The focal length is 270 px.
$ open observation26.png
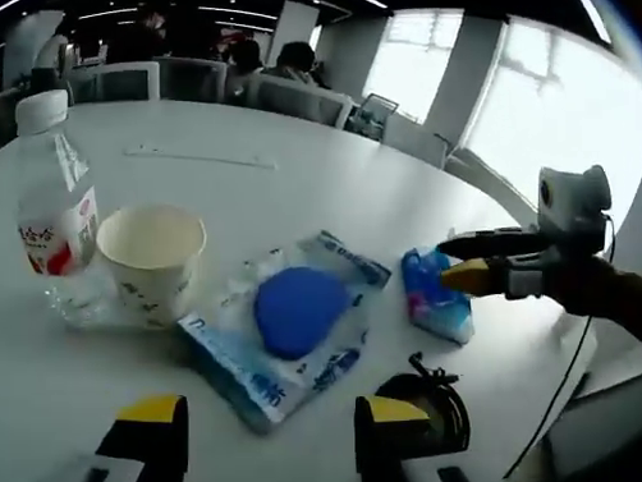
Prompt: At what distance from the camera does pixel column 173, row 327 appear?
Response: About 190 mm.

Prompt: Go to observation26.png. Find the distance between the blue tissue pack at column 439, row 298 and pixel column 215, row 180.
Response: 365 mm or so.

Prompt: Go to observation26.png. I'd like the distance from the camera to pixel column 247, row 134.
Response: It's 622 mm away.

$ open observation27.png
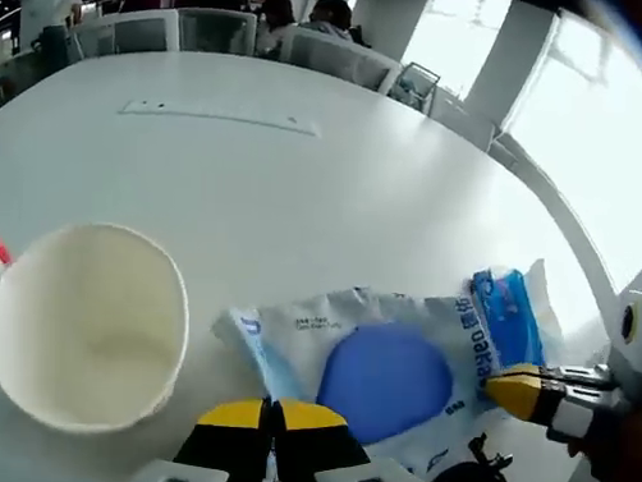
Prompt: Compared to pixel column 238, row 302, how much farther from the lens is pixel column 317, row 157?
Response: Pixel column 317, row 157 is farther by 162 mm.

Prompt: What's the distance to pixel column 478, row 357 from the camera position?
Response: It's roughly 183 mm from the lens.

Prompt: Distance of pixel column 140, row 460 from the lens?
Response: I'd estimate 85 mm.

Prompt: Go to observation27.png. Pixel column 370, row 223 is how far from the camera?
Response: I'd estimate 278 mm.

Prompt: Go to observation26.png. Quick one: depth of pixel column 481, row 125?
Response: That's 2254 mm.

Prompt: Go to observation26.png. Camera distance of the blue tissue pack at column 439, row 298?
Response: 303 mm from the camera.

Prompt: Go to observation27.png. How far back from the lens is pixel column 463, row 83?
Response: 2426 mm or so.

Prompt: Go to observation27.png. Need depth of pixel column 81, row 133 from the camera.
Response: The camera is 250 mm from pixel column 81, row 133.

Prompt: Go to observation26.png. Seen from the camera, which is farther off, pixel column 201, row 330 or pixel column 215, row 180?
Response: That would be pixel column 215, row 180.

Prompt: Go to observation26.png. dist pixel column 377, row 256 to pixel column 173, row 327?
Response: Around 272 mm, point to point.

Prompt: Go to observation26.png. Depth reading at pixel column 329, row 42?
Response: I'd say 4430 mm.

